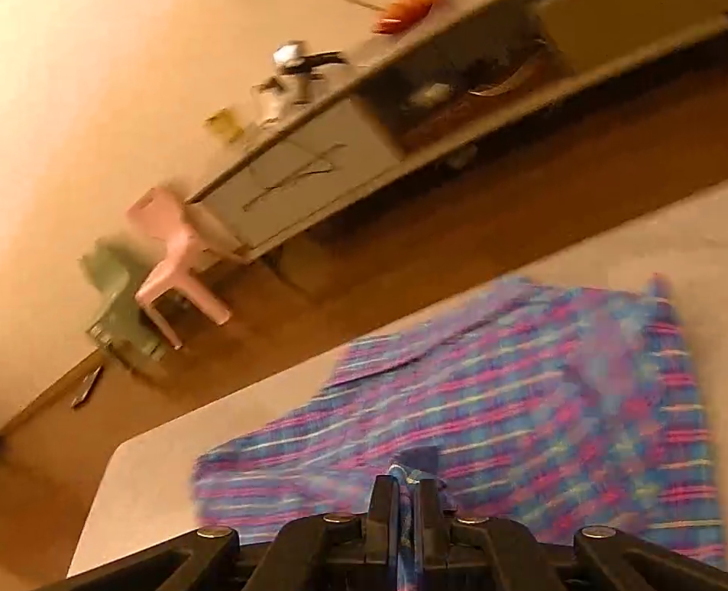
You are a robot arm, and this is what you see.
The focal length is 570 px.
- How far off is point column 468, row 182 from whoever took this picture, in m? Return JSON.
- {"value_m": 1.65}
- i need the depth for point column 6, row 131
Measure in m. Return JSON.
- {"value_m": 2.13}
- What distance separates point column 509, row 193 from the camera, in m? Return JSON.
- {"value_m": 1.48}
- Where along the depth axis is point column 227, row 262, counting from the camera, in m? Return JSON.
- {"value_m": 2.43}
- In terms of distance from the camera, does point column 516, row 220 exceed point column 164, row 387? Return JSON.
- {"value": false}
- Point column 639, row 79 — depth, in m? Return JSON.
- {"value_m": 1.41}
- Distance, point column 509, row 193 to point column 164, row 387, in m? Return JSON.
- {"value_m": 1.57}
